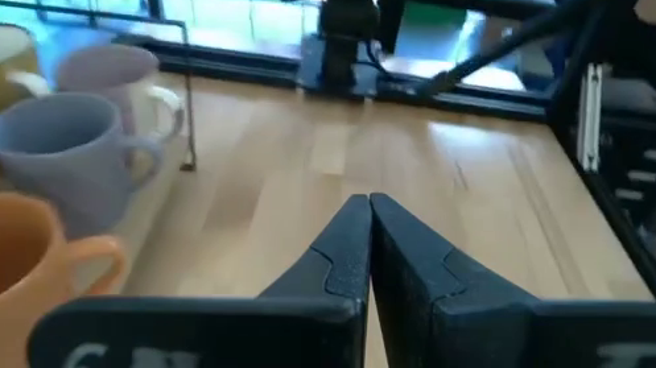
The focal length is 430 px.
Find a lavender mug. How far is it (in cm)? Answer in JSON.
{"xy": [74, 151], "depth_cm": 30.4}
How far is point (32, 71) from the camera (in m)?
0.376
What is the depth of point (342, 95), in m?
0.679
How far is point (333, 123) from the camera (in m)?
0.635
